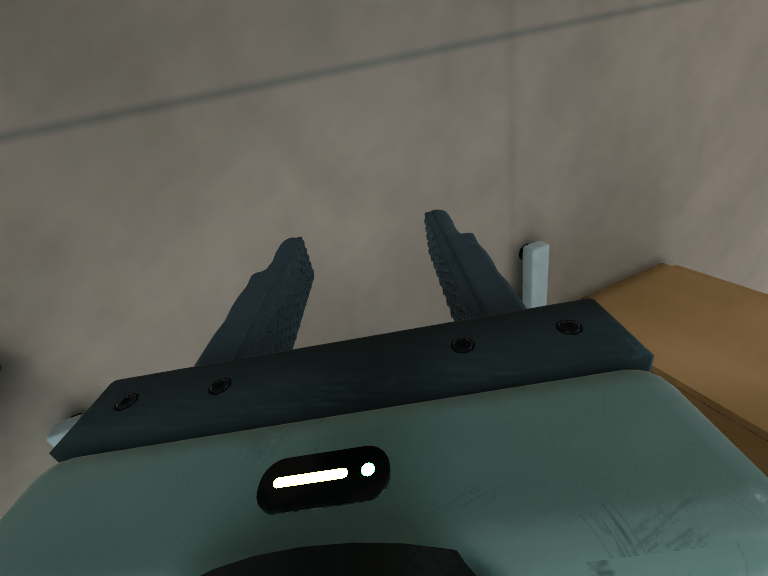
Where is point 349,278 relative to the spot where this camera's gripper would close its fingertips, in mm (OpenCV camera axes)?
(-62, 3, 530)

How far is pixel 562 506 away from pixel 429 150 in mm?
692

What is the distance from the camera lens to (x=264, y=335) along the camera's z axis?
113 millimetres

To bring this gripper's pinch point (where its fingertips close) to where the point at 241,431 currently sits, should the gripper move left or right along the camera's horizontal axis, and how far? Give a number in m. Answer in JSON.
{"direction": "left", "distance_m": 0.016}

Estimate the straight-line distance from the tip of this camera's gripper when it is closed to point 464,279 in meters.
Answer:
0.082

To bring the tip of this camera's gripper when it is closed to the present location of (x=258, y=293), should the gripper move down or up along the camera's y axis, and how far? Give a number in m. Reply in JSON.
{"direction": "down", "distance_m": 0.024}

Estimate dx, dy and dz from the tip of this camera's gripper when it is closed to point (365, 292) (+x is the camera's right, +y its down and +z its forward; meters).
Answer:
(-0.030, 0.032, 0.558)

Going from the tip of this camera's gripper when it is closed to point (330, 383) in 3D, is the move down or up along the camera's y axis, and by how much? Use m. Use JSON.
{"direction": "down", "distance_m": 0.041}

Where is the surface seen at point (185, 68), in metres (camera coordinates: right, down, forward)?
(-0.277, -0.306, 0.486)

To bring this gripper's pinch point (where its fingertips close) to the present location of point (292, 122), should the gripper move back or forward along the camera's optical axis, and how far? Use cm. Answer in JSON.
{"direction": "forward", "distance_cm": 37.8}

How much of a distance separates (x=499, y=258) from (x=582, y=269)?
30.3 centimetres

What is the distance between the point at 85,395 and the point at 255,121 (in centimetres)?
55.9

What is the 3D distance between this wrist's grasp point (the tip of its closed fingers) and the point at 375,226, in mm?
514

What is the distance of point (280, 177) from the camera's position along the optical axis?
58.8cm

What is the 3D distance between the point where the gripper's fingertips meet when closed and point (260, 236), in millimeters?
484

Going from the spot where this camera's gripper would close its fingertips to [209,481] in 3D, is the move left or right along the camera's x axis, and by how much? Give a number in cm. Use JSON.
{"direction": "left", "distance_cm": 1.7}

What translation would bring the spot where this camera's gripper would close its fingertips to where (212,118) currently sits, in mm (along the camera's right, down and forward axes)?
(-247, -230, 337)

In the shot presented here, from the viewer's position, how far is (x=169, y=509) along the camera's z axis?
0.050 metres

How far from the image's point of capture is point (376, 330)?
79.3 cm

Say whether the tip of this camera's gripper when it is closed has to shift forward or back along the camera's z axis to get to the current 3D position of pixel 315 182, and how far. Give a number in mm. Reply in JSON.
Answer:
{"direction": "forward", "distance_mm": 429}
